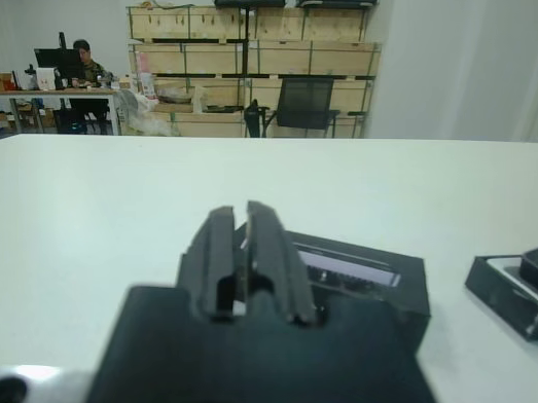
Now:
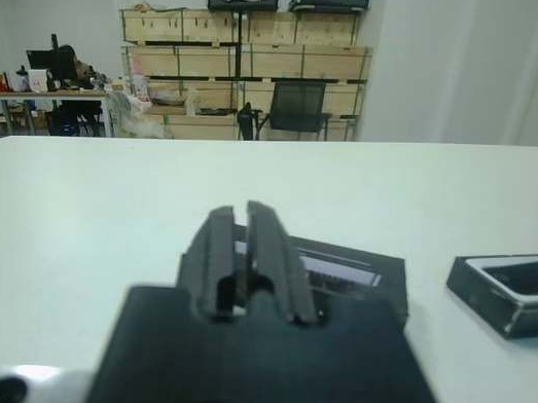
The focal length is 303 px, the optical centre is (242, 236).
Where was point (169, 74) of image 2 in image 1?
[176, 71]
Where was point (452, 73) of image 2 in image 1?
[462, 69]
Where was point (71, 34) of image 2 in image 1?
[78, 31]
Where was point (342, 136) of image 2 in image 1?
[349, 133]
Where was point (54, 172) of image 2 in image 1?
[64, 170]
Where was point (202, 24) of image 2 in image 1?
[209, 20]
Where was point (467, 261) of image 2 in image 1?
[488, 261]
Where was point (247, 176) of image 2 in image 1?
[256, 173]
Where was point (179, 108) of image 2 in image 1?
[186, 106]
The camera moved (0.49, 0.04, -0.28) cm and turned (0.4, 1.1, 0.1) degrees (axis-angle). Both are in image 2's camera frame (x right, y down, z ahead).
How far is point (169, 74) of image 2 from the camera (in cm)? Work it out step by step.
Same point in image 1: (176, 71)
Lens distortion: small
Corrected for the turn = (176, 71) rotated by (-0.4, -1.1, -0.1) degrees = (170, 73)
Shift in x = 170 - 169 = 1 px, too small to triangulate
Estimated depth ≈ 286.3 cm
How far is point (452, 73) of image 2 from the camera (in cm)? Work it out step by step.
Same point in image 1: (462, 69)
Lens distortion: small
Corrected for the turn = (462, 69) rotated by (-0.4, -1.1, -0.1) degrees = (452, 74)
Shift in y = 74 - 73 = 1 px, too small to triangulate
Estimated depth ≈ 241.1 cm
